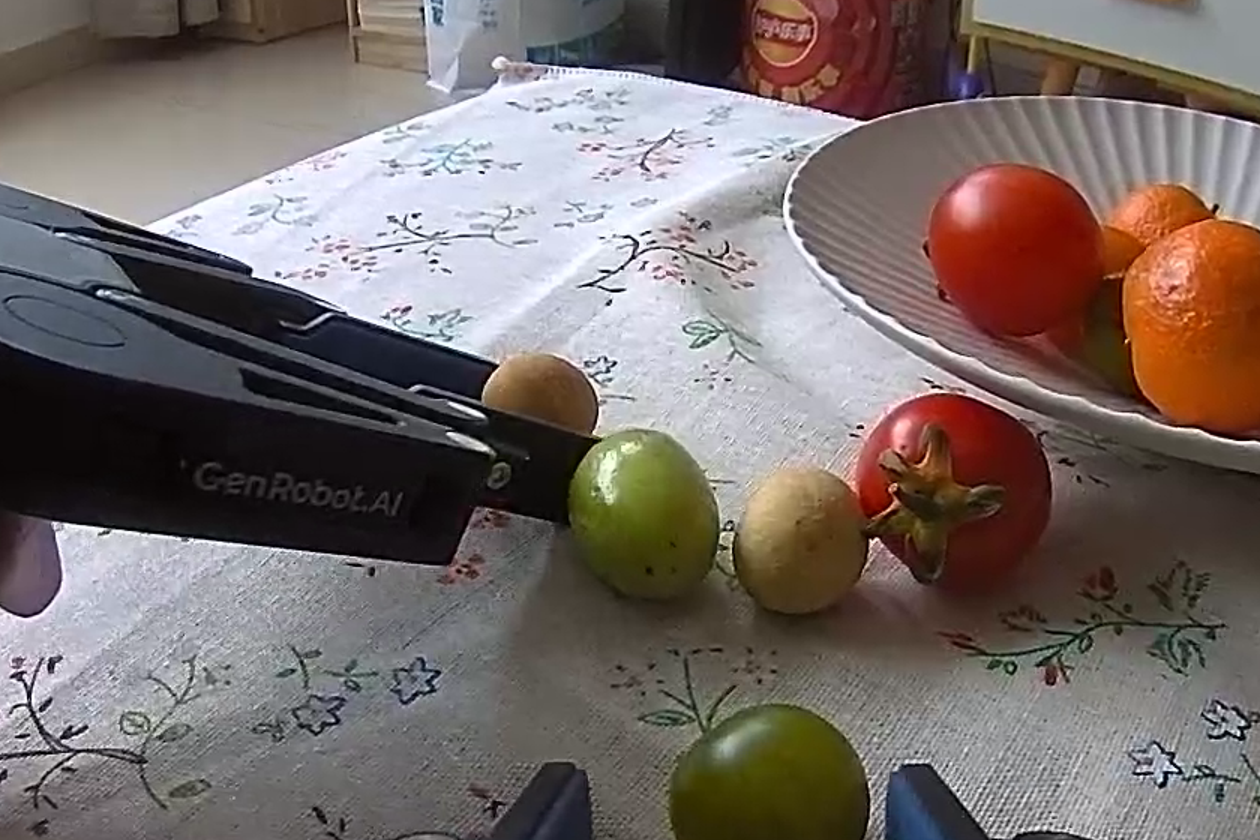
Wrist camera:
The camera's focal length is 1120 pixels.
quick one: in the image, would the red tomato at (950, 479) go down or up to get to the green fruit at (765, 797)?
down
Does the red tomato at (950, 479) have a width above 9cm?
no
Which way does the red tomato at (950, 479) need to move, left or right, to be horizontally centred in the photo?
left
